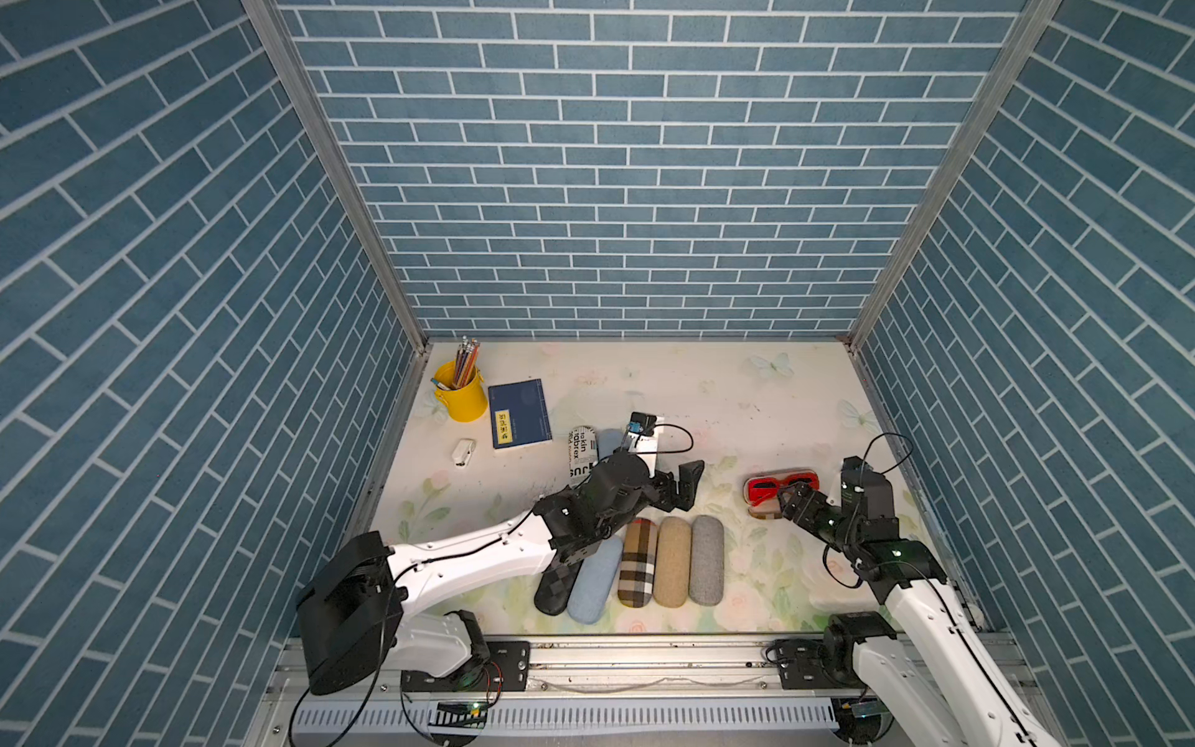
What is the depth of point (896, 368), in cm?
110.5
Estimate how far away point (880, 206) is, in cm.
98.1
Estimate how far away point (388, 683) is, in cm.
72.9
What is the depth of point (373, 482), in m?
1.012
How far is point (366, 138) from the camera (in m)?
0.869
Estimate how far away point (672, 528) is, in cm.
87.1
